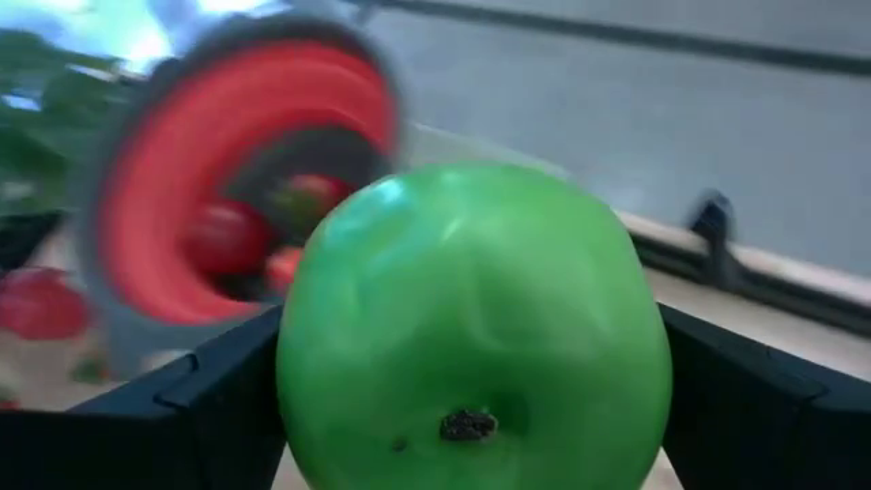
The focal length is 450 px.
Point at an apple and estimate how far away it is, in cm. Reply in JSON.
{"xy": [472, 358], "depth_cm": 6.8}
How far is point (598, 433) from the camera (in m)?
0.070
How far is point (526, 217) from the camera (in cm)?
7.4
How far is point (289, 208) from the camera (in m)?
0.271
